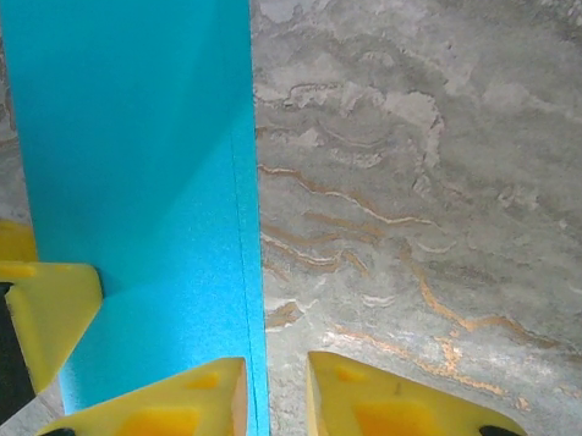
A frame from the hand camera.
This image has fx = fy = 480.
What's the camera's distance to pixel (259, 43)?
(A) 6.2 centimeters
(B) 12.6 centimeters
(B) 12.6 centimeters
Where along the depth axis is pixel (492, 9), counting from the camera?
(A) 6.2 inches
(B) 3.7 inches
(B) 3.7 inches
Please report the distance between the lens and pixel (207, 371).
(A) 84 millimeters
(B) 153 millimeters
(A) 84 millimeters
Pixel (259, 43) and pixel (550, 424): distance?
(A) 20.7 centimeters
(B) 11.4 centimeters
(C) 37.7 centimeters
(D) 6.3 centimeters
(B) 11.4 centimeters
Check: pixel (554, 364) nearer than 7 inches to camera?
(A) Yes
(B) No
(A) Yes
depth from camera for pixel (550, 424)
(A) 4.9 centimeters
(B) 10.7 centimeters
(B) 10.7 centimeters
